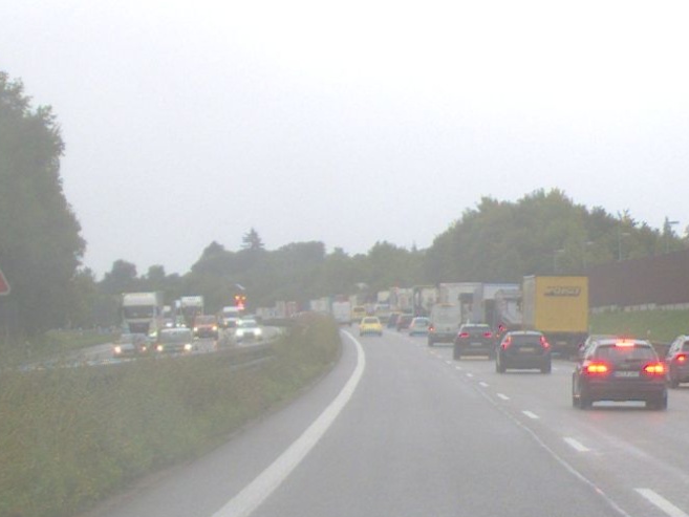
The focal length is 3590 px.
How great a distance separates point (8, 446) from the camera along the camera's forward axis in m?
28.5

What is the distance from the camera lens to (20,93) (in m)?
32.3

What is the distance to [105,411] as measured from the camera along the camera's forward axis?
34878 mm

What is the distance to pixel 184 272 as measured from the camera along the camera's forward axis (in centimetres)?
3231

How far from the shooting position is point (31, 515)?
25.9 metres
